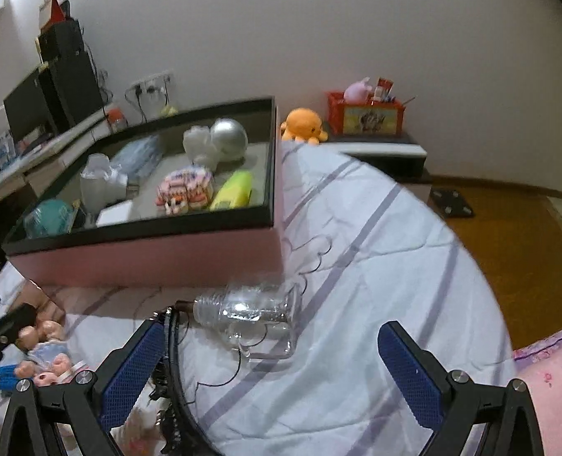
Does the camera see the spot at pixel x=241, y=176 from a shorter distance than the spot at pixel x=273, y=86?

Yes.

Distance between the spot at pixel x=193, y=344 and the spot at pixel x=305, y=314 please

6.5 cm.

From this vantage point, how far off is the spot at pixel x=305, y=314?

13.5 cm.

